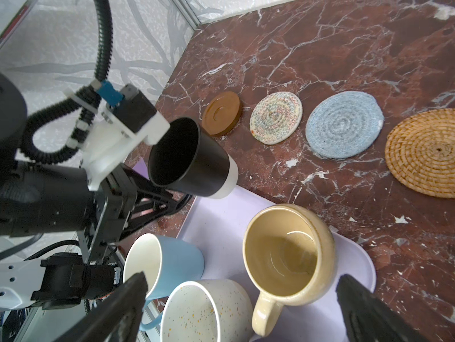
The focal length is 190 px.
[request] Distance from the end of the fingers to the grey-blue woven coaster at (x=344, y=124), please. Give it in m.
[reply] Approx. 0.283 m.
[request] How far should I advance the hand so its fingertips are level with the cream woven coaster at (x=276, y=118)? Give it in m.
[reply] Approx. 0.308 m.
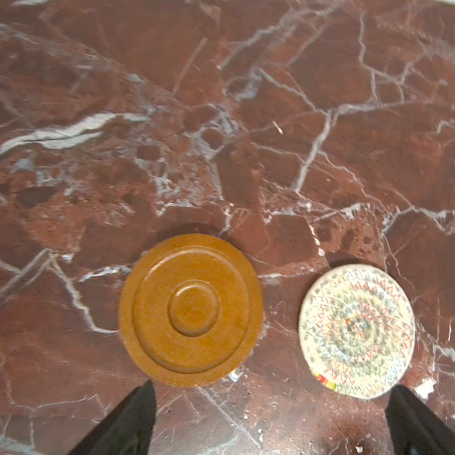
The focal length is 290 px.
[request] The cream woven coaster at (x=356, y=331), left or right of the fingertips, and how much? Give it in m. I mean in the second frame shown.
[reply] 0.076 m right.
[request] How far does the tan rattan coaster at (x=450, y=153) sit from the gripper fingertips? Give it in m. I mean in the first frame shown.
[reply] Approx. 0.284 m.
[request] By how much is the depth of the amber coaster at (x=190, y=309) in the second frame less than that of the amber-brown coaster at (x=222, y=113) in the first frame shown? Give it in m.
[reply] 0.219 m.
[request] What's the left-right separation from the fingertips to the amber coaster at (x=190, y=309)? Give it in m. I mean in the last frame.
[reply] 0.061 m left.
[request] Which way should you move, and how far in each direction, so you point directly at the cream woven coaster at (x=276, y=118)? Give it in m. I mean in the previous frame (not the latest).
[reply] 0.076 m right, then 0.009 m up.
